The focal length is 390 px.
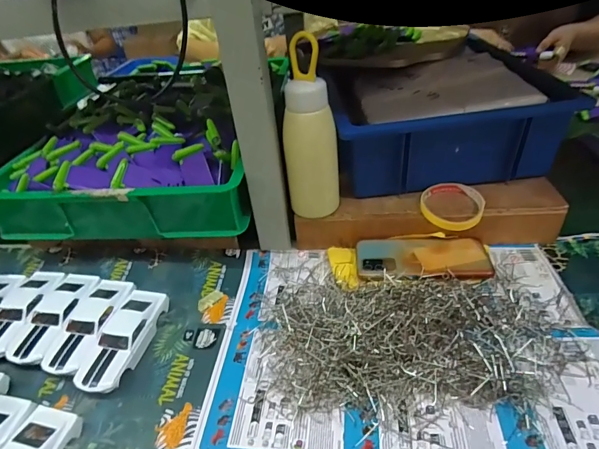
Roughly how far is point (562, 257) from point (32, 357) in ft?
2.136

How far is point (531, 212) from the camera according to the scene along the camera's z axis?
50.2cm

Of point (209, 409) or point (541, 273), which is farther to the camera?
point (541, 273)

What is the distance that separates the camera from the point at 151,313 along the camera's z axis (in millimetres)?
475

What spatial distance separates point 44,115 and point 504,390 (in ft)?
3.027

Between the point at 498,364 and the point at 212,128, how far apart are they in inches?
16.94

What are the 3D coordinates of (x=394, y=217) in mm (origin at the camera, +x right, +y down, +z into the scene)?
(125, -10, 522)

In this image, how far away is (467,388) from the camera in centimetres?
37.5

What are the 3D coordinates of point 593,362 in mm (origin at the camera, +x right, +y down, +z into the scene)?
(292, 137, 392)

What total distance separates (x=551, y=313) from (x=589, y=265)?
0.100 meters

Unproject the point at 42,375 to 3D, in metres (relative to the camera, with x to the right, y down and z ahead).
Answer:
(-0.289, 0.170, 0.444)

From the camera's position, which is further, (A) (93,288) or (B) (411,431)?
(A) (93,288)

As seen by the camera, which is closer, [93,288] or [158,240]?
[93,288]

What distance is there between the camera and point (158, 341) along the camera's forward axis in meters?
0.469

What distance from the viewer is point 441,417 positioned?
368 millimetres

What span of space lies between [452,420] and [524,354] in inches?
4.22

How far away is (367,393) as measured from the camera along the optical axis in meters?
0.385

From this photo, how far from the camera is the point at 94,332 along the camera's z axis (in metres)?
0.463

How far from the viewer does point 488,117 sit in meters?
0.481

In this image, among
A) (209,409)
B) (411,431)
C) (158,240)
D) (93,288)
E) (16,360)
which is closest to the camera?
(411,431)

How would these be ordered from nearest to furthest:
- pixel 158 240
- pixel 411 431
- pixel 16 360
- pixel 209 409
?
pixel 411 431 → pixel 209 409 → pixel 16 360 → pixel 158 240

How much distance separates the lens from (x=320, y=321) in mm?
442

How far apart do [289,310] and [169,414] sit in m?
0.167
